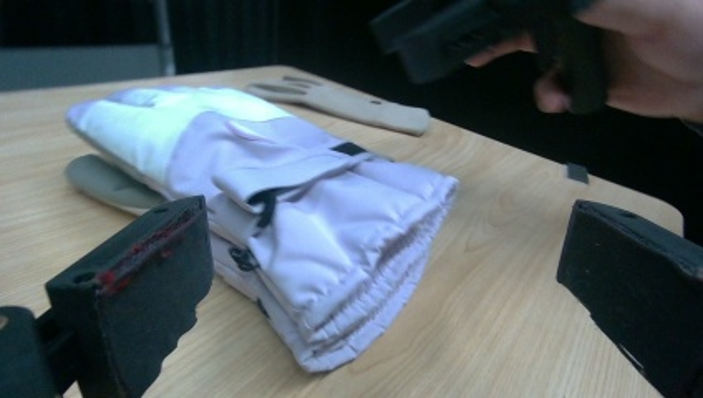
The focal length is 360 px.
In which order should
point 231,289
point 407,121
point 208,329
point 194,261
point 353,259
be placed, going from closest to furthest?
point 194,261 < point 353,259 < point 208,329 < point 231,289 < point 407,121

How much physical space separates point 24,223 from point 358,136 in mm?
291

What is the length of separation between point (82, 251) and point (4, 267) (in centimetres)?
3.3

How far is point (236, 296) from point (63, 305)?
14.4cm

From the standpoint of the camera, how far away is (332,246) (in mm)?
152

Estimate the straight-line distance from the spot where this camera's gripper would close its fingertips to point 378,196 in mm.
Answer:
57

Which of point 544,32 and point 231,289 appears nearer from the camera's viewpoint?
point 544,32

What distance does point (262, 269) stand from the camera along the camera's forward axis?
150 millimetres

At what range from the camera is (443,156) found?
1.270 feet

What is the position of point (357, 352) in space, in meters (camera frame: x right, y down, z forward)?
(0.003, 0.073, 0.171)

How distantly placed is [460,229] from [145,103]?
0.236m

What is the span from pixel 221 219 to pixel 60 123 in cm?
28.5

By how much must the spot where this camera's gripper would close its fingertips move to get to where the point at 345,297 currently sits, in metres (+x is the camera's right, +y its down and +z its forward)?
(-0.012, 0.032, 0.032)

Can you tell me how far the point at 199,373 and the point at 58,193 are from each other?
7.24 inches

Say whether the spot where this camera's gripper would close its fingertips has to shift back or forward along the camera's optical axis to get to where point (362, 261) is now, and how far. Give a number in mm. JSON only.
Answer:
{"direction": "forward", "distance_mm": 37}

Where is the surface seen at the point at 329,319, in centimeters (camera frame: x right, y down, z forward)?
(-0.9, 4.9, 14.7)

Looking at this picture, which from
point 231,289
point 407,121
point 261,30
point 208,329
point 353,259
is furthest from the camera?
point 261,30

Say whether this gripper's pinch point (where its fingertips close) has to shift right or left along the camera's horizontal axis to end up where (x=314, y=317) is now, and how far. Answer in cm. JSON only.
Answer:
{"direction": "left", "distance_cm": 2.4}

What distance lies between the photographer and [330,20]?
28.48 inches

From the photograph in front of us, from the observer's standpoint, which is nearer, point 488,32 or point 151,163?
point 488,32

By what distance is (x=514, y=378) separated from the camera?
17.2 centimetres

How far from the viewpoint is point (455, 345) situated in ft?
0.604

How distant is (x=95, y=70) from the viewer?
123.7 cm

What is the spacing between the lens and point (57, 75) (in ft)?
3.961

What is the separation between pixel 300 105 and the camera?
18.51 inches

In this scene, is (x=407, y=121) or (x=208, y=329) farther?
(x=407, y=121)

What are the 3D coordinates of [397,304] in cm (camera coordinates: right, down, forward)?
(2.5, 5.7, 19.6)
